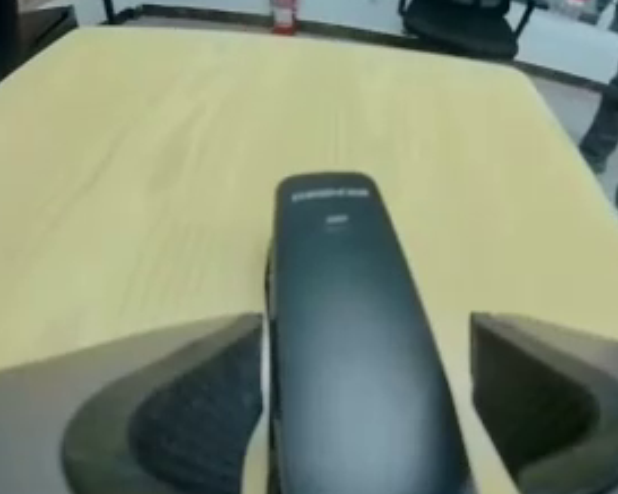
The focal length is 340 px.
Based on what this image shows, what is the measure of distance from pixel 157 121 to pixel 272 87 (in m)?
0.100

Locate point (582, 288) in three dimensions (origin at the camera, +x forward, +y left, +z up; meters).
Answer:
(0.159, -0.150, -0.032)

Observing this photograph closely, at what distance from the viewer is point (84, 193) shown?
0.673 ft

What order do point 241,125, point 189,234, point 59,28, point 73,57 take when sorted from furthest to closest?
point 59,28, point 73,57, point 241,125, point 189,234

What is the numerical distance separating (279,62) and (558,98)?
6.136 feet

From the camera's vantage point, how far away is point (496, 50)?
977 millimetres

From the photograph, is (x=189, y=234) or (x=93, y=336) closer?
(x=93, y=336)

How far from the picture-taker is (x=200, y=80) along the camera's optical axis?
27.7 cm

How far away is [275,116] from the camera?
246 mm

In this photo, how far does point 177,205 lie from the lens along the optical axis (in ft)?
0.654

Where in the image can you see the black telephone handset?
(356,424)

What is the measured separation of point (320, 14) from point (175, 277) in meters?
2.087

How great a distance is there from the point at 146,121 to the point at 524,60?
2.312 m

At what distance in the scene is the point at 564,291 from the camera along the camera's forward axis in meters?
0.159

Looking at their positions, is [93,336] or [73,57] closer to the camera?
[93,336]

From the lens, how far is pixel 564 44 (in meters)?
1.510

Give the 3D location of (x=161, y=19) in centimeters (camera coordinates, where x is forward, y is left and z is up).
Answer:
(185.0, 102.8, 142.0)

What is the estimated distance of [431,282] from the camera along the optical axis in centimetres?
16.8
